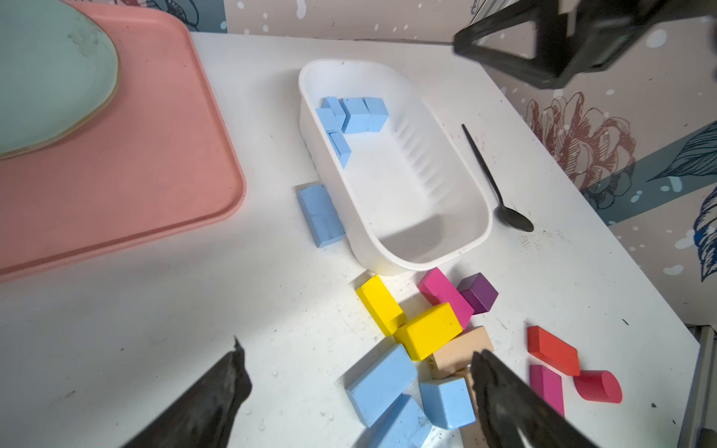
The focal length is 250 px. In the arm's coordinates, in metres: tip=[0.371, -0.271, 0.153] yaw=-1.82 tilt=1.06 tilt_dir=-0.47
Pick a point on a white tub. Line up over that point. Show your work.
White tub: at (426, 267)
Going straight down, the gripper lands at: (295, 372)
Gap right in the image ≈ 0.090 m
Gap up in the image ≈ 0.071 m
Image right, in the arm's axes = (cos(yaw), sin(yaw)) = (cos(-1.82), sin(-1.82)) = (-0.247, -0.969)
Image up, in the arm's axes = (-sin(yaw), cos(yaw)) = (0.969, -0.247)
Move = gap right · image right + gap up · image up = 0.090 · (-0.247, -0.969) + 0.071 · (0.969, -0.247) = (0.047, -0.105) m
Target = tip + move = (0.371, -0.271) + (0.047, -0.105) = (0.418, -0.376) m
Distance to move = √(0.047² + (-0.105)²) = 0.115 m
Lined up before the move (within 0.02 m)? 0.115 ≥ 0.02, so no
